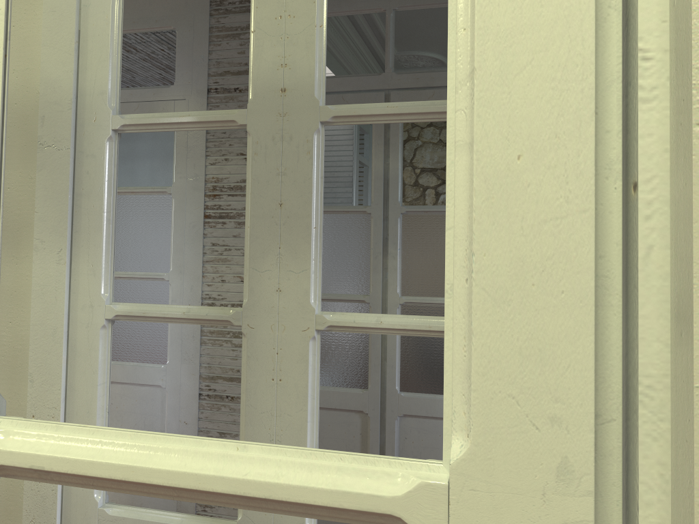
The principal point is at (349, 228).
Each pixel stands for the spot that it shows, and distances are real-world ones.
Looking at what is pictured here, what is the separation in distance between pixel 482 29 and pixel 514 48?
0.02m

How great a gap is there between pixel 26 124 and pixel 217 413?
188 centimetres

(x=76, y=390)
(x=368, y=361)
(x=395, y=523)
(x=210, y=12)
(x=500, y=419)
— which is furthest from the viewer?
(x=210, y=12)

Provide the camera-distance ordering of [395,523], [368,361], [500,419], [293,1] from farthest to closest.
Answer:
[368,361] > [293,1] > [395,523] > [500,419]

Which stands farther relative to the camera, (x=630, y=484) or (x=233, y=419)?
(x=233, y=419)

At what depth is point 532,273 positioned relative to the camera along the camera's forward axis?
334 millimetres

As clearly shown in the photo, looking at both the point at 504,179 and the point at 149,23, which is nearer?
the point at 504,179

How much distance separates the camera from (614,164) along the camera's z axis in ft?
1.15

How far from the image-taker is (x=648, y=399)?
1.04ft

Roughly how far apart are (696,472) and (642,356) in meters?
0.06

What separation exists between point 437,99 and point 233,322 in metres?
1.76

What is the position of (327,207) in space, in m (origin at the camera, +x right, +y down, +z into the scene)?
(-0.10, -0.10, 2.85)

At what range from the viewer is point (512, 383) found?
1.10ft

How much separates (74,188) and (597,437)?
4.44 ft

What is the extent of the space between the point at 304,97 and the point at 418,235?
60.8 inches

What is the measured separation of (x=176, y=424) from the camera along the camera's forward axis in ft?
9.80

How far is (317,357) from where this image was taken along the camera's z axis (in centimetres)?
127

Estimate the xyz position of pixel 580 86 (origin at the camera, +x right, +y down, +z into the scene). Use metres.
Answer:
(0.13, -0.08, 0.33)

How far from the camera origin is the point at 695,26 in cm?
28

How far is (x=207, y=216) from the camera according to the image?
118 inches

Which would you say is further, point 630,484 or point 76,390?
point 76,390

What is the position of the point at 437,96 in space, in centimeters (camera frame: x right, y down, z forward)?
(40, -60, 273)

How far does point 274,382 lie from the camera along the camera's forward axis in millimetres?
1273
